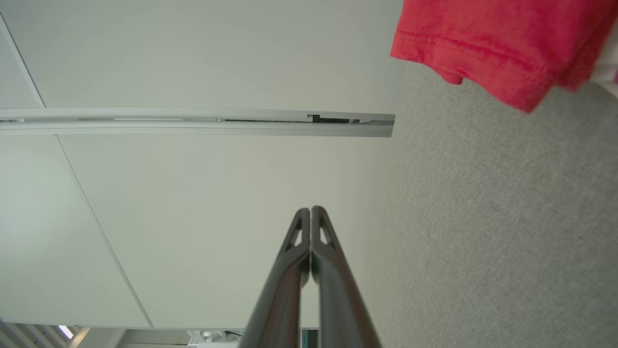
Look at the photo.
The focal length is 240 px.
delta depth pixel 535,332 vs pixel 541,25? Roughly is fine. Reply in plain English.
Around 35 mm, I think.

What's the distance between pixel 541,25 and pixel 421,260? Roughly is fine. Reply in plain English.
Around 235 mm.

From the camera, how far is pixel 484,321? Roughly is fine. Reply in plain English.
Around 166 mm.

